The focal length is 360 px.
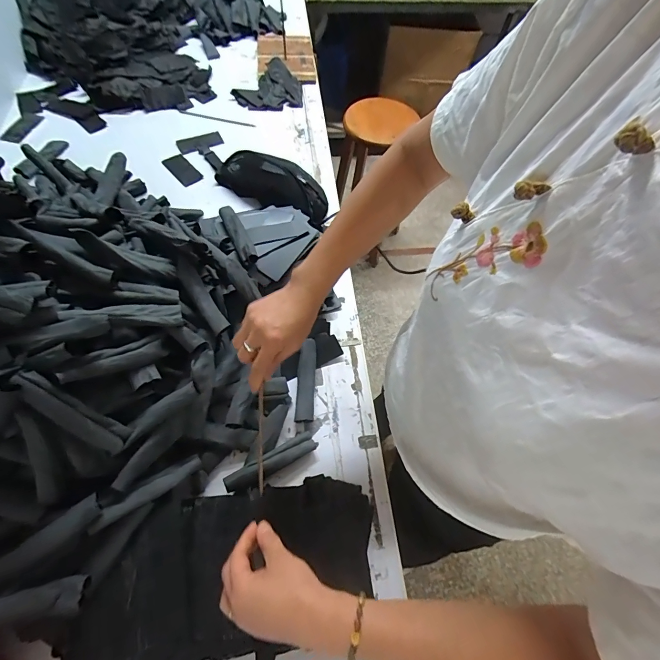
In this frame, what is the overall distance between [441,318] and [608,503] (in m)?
0.15

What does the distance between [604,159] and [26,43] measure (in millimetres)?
1446

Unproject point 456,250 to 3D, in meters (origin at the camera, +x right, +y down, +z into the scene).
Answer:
(0.096, -0.060, 0.270)

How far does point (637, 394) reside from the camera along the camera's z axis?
173 millimetres

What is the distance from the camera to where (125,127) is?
988 mm

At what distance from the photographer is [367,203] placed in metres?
0.47

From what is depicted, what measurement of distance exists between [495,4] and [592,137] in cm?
220.4

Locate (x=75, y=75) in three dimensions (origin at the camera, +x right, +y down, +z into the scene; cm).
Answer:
(-74.3, -74.4, 104.2)

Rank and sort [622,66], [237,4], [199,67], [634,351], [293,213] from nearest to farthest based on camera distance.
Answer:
1. [634,351]
2. [622,66]
3. [293,213]
4. [199,67]
5. [237,4]

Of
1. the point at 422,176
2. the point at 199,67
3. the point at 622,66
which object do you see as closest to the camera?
the point at 622,66

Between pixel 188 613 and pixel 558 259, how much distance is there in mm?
530

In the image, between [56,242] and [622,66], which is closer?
[622,66]

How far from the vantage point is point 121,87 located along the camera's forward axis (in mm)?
977

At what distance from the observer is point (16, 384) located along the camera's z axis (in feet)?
1.31

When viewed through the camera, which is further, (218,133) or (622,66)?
(218,133)

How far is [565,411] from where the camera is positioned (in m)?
0.20

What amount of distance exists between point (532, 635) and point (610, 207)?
0.32m

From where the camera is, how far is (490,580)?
1183 millimetres

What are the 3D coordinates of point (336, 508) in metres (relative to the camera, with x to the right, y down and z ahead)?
(0.010, 0.278, 0.558)

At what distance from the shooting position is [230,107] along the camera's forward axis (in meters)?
1.06

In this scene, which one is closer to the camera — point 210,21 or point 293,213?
point 293,213

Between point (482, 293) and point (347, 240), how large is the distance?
0.26m

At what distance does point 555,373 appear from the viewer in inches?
8.20
